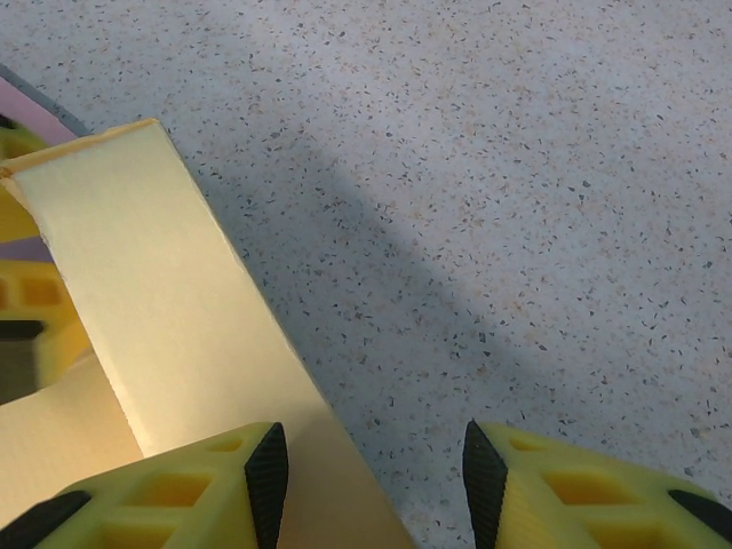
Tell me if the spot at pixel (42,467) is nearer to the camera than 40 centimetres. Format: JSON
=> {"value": true}
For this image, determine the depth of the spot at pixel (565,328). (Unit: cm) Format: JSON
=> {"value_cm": 21.2}
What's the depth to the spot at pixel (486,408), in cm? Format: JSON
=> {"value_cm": 19.8}
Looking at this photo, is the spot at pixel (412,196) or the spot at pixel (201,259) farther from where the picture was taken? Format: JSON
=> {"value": "spot at pixel (412,196)"}
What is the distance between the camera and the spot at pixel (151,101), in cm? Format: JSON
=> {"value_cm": 25.3}
